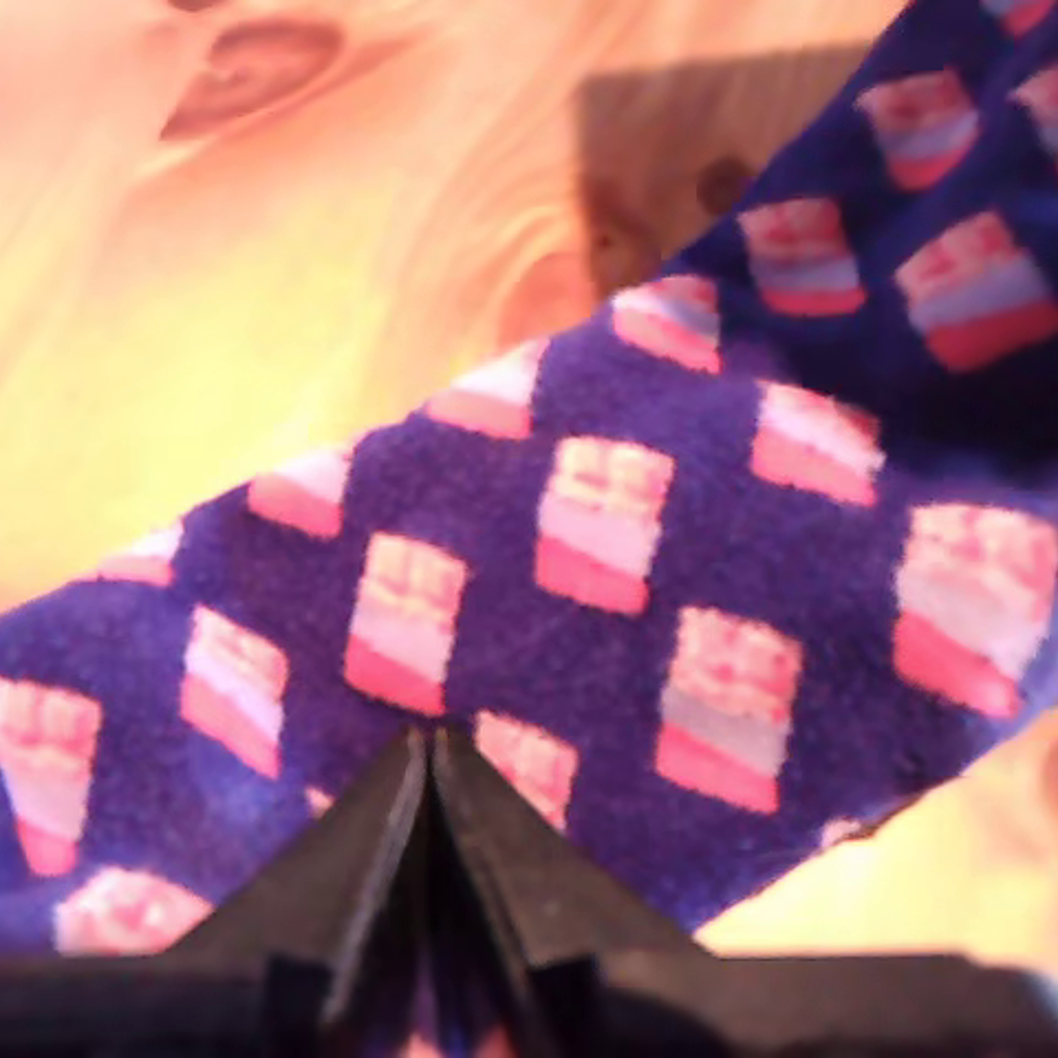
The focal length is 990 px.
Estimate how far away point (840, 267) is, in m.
0.147
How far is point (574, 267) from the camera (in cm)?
16.8
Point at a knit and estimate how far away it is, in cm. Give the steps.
Location: (600, 552)
Opposite edges: (399, 422), (722, 909)
Apparent span = √((722 − 399)² + (909 − 422)²) = 584 px
True span ≈ 7.5 cm
Depth = focal length × true span ÷ apparent span = 990 × 7.5 ÷ 584 = 12.7 cm
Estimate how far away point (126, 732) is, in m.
0.126
